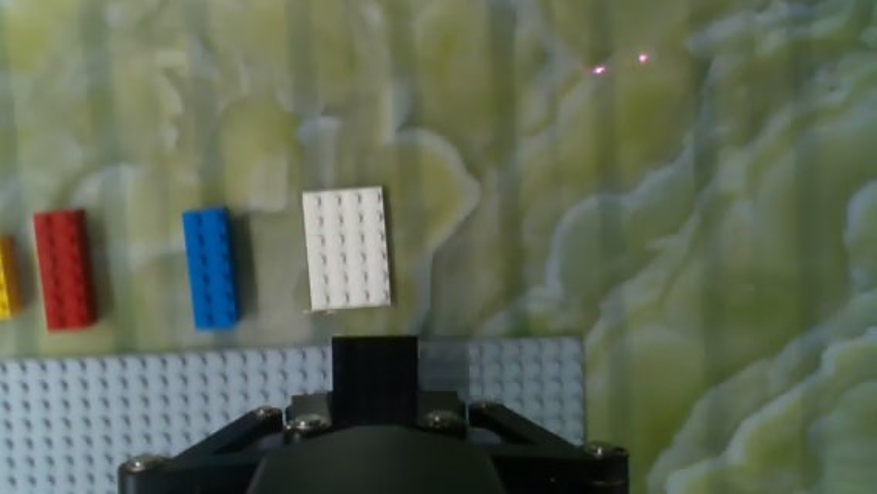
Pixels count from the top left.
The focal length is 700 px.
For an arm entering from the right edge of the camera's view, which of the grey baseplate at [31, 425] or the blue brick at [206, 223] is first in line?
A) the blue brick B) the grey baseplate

A

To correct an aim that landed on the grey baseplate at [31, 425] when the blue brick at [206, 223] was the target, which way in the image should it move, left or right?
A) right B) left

A

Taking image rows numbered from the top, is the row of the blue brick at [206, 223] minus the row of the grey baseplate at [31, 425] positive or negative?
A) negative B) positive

A

